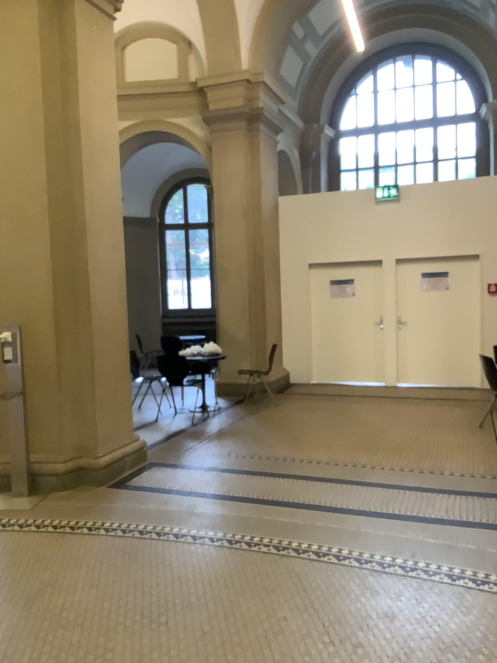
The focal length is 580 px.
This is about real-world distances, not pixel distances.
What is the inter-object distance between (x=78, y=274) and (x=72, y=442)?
1383 mm

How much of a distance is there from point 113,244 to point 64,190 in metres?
0.58

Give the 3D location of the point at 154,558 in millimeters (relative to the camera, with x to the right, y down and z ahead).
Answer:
(-547, 1317, 3378)

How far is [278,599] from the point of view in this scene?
9.48 feet

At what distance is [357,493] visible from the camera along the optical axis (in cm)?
436

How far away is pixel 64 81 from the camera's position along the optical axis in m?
4.68

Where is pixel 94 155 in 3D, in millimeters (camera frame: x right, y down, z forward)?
(-1285, -1471, 4869)

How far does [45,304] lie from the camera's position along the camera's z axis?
464 centimetres

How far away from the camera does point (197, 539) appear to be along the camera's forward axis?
3632mm

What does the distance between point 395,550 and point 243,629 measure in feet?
3.79

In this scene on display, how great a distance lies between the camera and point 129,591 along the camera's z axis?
9.89ft

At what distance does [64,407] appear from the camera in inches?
187

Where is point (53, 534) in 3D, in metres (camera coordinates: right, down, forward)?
(-1.26, 1.31, 3.77)

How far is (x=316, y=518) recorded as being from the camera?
3.93 meters

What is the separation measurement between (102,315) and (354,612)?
312 cm

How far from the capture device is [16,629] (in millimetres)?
2720

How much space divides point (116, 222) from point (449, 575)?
3643 mm

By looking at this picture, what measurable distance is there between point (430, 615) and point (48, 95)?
175 inches
